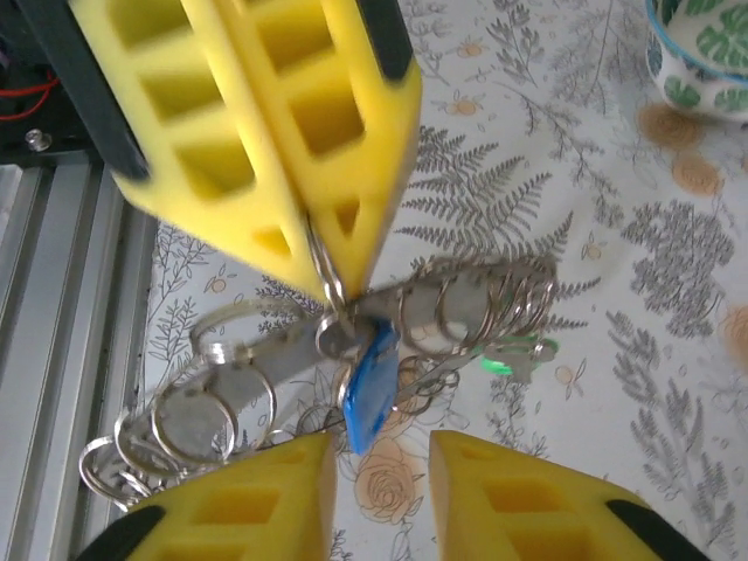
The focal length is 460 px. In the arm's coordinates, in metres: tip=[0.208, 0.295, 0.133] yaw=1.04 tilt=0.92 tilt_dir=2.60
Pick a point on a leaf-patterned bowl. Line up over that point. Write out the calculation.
Leaf-patterned bowl: at (699, 88)
Spot straight below the gripper: (377, 488)
Offset right in the picture ≈ 0.180 m
Offset up in the picture ≈ 0.196 m
Picture right, in the arm's axes = (cos(yaw), sin(yaw)) = (cos(1.04), sin(1.04)) = (0.506, 0.862)
Picture up, in the arm's axes = (-sin(yaw), cos(yaw)) = (-0.862, 0.506)
Move = offset right * picture right + offset up * picture up = 0.180 * (0.506, 0.862) + 0.196 * (-0.862, 0.506) = (-0.078, 0.254) m
Goal = tip + move = (0.208, 0.295) + (-0.078, 0.254) = (0.130, 0.549) m
Distance to move = sqrt((-0.078)^2 + 0.254^2) = 0.266 m
Lined up already (within 0.02 m)? 0.266 >= 0.02, so no
